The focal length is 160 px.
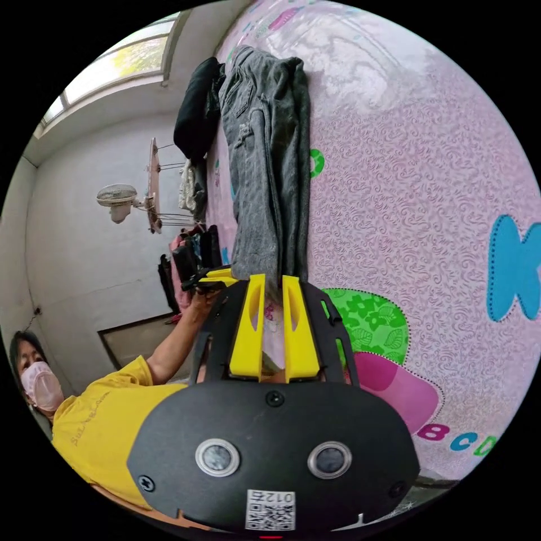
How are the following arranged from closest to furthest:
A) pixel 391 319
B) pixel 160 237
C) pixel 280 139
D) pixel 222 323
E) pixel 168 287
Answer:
pixel 222 323 → pixel 391 319 → pixel 280 139 → pixel 168 287 → pixel 160 237

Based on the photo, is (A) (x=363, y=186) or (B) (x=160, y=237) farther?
(B) (x=160, y=237)

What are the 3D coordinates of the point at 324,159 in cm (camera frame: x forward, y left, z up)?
(14.9, -6.5, 13.6)

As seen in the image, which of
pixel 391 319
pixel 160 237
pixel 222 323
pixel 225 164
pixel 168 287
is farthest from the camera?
pixel 160 237

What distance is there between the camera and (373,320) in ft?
0.48

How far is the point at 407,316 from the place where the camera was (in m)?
0.11

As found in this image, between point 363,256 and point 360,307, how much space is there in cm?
5.8

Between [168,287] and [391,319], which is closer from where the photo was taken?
[391,319]

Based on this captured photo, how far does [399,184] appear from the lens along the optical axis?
0.09m

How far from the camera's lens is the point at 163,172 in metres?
1.20

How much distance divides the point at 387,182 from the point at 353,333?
0.17 meters

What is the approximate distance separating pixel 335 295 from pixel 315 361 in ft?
0.45

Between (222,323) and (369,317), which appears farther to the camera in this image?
(369,317)

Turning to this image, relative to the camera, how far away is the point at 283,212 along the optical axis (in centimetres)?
19.7

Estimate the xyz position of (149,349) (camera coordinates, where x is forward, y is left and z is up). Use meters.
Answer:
(1.490, 1.506, -0.917)

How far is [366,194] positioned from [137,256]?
1892 mm

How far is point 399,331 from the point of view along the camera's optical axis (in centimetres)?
11.6

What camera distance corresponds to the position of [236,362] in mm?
61

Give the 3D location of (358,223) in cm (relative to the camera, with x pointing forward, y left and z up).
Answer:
(14.3, -9.1, 5.3)

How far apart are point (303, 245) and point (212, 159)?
76.7cm

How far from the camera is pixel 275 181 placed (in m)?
0.19

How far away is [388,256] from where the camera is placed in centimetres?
12.1
